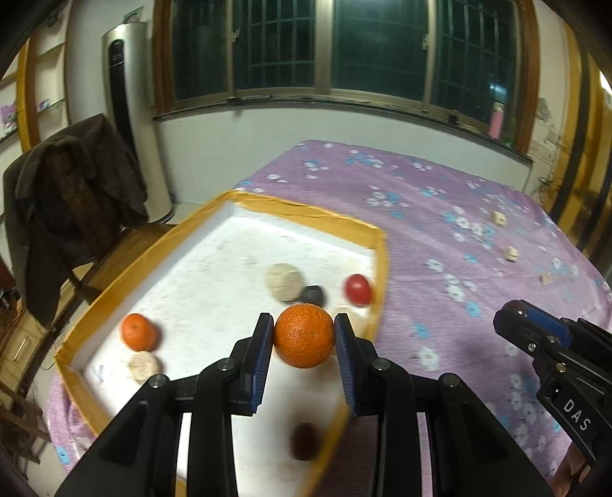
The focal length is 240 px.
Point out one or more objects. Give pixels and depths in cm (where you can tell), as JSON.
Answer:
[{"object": "red fruit", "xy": [358, 289], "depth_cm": 21.1}, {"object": "dark coat", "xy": [26, 236]}, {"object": "yellow-rimmed white tray", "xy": [306, 209], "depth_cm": 28.4}, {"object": "blurred dark fruit", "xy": [305, 440], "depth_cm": 12.9}, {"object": "dark round fruit", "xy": [314, 295], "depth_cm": 21.0}]

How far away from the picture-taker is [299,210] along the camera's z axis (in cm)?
28.7

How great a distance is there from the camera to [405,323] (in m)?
0.208

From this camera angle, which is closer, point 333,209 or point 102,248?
point 333,209

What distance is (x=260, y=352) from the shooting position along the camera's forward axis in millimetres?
87

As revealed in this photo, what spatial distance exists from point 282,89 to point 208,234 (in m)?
1.341

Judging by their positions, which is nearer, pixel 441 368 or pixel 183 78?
pixel 441 368

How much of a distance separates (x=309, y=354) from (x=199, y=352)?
0.384 feet

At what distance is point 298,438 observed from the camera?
13.0 centimetres

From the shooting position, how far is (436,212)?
366 mm

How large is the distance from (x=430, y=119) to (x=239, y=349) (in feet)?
4.380

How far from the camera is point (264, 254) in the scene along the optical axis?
0.876ft

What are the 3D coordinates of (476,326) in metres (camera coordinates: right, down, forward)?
(0.186, 0.073, 0.197)

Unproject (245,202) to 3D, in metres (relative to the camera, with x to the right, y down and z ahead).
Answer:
(-0.078, -0.076, 0.305)

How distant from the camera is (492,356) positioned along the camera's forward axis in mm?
168

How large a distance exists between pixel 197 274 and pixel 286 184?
0.787 feet

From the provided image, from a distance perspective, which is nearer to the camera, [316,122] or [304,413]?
[304,413]

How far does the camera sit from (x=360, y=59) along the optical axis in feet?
3.139
